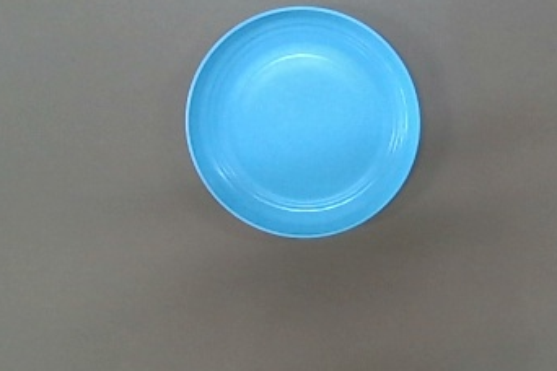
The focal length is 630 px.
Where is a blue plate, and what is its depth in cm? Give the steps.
Position in the image: (303, 116)
Opposite edges: (186, 122), (419, 122)
Apparent size = 419 - 186 = 233 px
True size ≈ 19.5 cm
Distance from the camera = focal length × true size / apparent size = 630 × 19.5 / 233 = 52.7 cm
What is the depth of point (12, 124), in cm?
55.2
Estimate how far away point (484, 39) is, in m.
0.537
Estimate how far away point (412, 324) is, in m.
0.596
